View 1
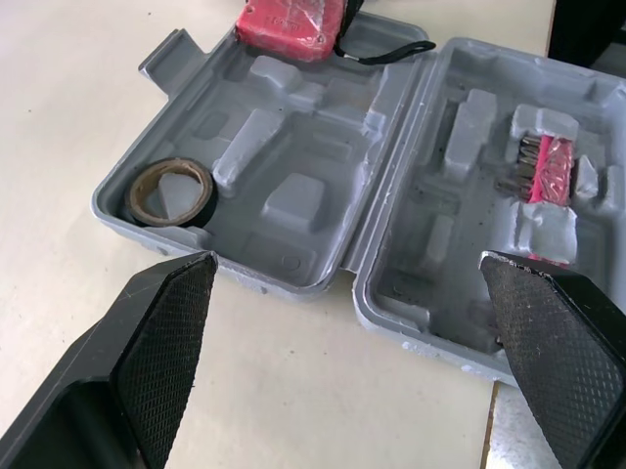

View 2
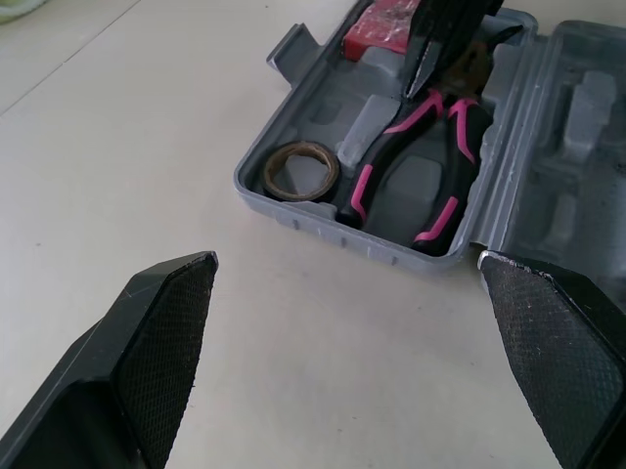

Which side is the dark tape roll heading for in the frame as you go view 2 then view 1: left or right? left
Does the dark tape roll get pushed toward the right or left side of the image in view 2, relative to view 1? right
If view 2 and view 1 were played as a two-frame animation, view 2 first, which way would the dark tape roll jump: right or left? left
